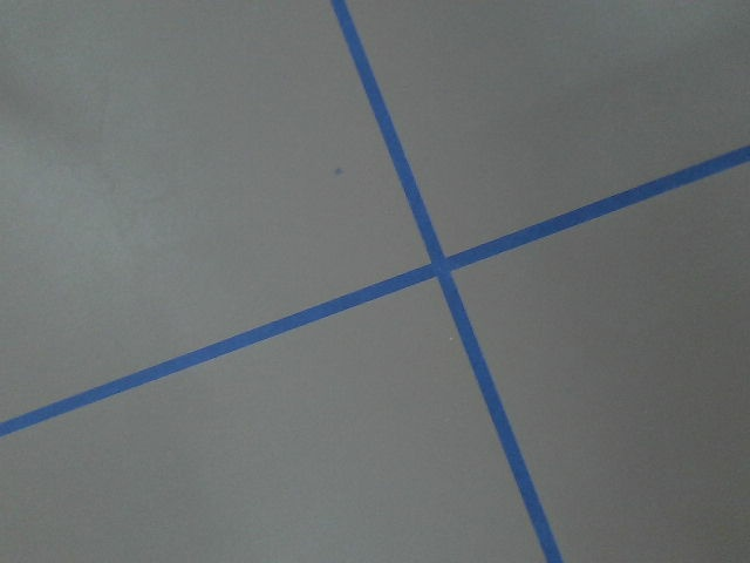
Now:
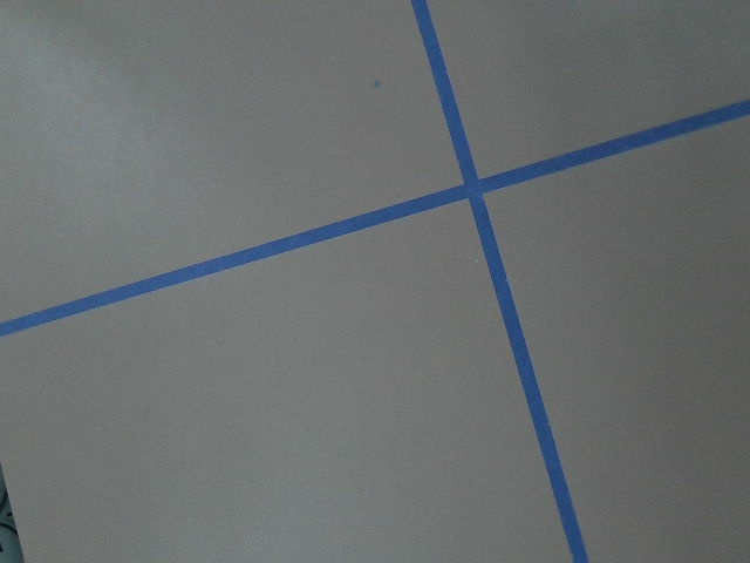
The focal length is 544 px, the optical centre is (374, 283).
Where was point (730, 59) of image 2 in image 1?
[686, 121]
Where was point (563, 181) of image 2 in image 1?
[529, 254]
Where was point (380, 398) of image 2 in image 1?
[364, 483]
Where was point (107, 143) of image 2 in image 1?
[84, 245]
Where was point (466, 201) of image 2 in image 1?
[435, 279]
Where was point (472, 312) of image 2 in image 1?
[450, 391]
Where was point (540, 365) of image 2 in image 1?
[522, 441]
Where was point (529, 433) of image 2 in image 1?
[516, 512]
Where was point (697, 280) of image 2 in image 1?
[674, 345]
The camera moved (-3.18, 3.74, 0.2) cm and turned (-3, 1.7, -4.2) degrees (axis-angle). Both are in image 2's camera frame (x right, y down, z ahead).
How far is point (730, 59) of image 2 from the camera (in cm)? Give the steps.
Match in image 1: (686, 121)
Lens distortion: small
Corrected for the turn = (686, 121) rotated by (3, -1.7, 4.2) degrees = (682, 115)
Disparity in y = 115 − 59 = 56 px
Pixels from centre = 115 − 283 = -168 px
Depth = (focal length × move down − pixels from centre × move ahead) ÷ disparity = (544 × 3.74 − (-168) × 0.2) ÷ 56 = (2034.56 − (-33.6)) ÷ 56 = 2068.16 ÷ 56 = 36.9 cm
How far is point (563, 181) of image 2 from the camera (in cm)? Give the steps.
Match in image 1: (529, 254)
Lens distortion: small
Corrected for the turn = (529, 254) rotated by (3, -1.7, 4.2) degrees = (515, 237)
Disparity in y = 237 − 181 = 56 px
Pixels from centre = 237 − 283 = -46 px
Depth = (focal length × move down − pixels from centre × move ahead) ÷ disparity = (544 × 3.74 − (-46) × 0.2) ÷ 56 = (2034.56 − (-9.2)) ÷ 56 = 2043.76 ÷ 56 = 36.5 cm
